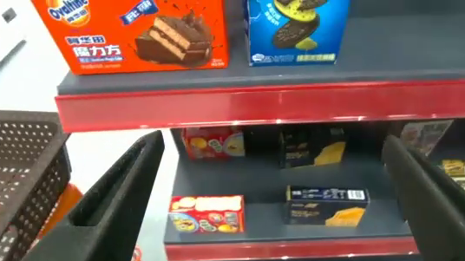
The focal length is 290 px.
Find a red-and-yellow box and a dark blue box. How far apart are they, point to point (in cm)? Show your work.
Red-and-yellow box: pixel (206, 215), depth ≈ 57.8 cm
Dark blue box: pixel (327, 205), depth ≈ 58.1 cm
Offset in the image plane ≈ 24.5 cm
Depth offset = 58.1 - 57.8 = 0.3 cm
Distance = √(offset in the image plane² + depth offset²) = √(24.5² + 0.3²) = 24.5 cm
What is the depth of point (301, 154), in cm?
69.9
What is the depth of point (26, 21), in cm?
192.3
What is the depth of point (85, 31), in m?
0.27
